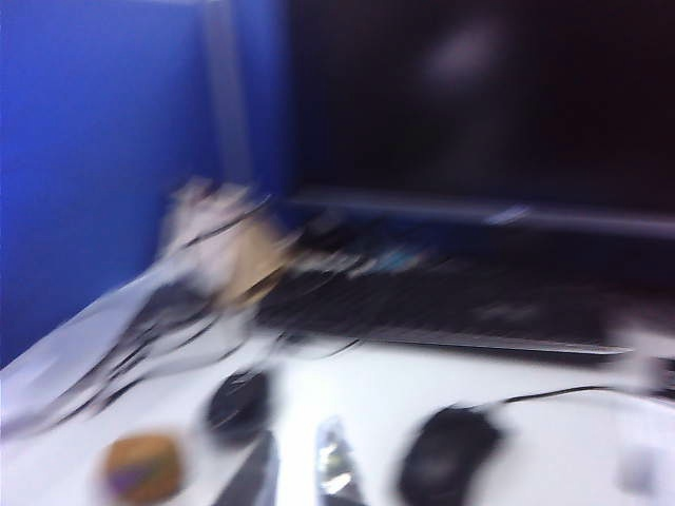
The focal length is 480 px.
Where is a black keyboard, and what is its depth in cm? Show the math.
Location: (479, 306)
Opposite edges: (269, 294), (603, 315)
Span in the image = √((603 - 269)² + (315 - 294)²) = 335 px
True span ≈ 39.4 cm
Distance from the camera = focal length · true span / span in the image = 480 · 39.4 / 335 = 56.5 cm
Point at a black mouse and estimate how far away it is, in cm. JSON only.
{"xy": [458, 436], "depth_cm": 38.4}
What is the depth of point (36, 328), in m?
0.625
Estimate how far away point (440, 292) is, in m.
0.589
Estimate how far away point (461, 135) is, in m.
0.541
